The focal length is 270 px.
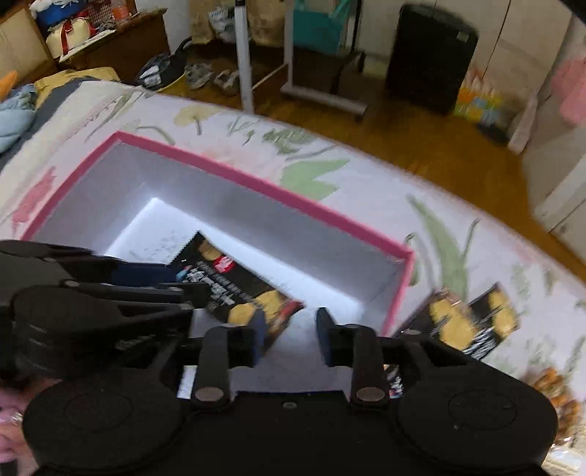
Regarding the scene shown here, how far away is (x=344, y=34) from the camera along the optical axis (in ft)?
3.362

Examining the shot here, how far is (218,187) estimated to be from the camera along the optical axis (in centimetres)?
20.8

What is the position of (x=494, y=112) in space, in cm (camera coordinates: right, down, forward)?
(112.6, -77.0, 102.4)

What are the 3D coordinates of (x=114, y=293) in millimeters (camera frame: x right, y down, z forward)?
(-80, 18, 106)

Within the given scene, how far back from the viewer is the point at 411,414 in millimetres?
47

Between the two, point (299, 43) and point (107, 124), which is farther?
point (299, 43)

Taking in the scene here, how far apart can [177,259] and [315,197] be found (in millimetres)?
162

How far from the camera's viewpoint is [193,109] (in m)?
0.397

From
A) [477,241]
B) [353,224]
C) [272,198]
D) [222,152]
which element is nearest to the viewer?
[353,224]

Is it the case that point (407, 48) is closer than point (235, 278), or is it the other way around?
point (235, 278)

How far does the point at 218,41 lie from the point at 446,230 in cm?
159.9

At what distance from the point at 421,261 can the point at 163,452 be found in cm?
28.1

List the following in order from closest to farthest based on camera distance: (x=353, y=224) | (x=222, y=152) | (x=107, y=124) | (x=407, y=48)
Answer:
1. (x=353, y=224)
2. (x=222, y=152)
3. (x=107, y=124)
4. (x=407, y=48)

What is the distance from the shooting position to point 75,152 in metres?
0.377

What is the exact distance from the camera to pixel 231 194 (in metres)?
0.206

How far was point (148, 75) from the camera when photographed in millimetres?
753

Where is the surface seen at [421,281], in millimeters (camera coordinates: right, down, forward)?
(134, 28, 253)

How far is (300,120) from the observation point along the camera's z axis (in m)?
1.027

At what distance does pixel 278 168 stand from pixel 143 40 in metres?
1.020

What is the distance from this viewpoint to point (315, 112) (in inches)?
41.67

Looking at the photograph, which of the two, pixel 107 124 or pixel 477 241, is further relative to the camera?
pixel 107 124

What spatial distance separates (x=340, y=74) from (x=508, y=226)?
965 mm

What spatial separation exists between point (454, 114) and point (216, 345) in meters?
1.591
